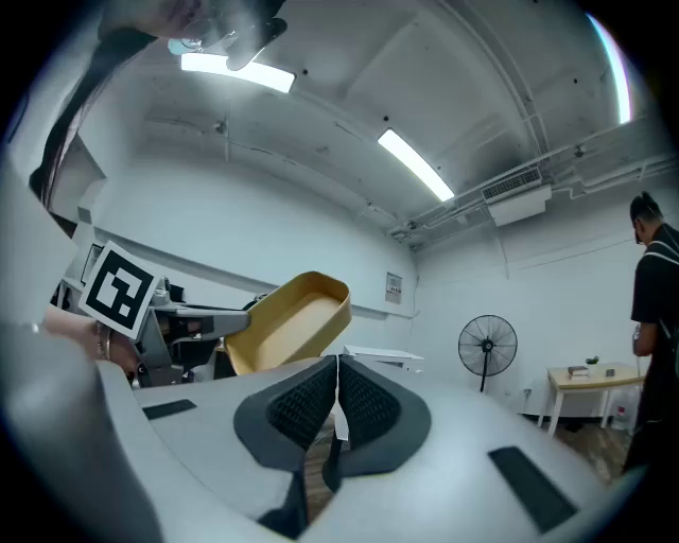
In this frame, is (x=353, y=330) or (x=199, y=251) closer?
(x=199, y=251)

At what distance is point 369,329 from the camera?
2.633m

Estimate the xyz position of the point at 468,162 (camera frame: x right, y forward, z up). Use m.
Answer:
(1.733, 1.557, 1.511)

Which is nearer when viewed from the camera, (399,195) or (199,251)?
(199,251)

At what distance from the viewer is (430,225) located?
8.566 ft

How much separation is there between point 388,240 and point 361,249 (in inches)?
30.86

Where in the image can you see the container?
(284, 321)

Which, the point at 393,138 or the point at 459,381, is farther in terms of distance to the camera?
the point at 459,381

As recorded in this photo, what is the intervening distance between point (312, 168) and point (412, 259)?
8.816 ft

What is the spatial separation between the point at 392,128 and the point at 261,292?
2.247 metres

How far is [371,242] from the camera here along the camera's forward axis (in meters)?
2.846

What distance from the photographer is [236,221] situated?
174.6 centimetres

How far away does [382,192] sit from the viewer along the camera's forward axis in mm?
2419

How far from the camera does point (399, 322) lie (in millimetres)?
2907

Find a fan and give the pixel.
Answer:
[487,347]

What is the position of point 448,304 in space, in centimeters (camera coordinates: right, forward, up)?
(191.5, 250.8, -55.0)

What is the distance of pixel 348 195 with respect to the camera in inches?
93.34

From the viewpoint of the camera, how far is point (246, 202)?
183.5cm

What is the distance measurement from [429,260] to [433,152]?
2.100m
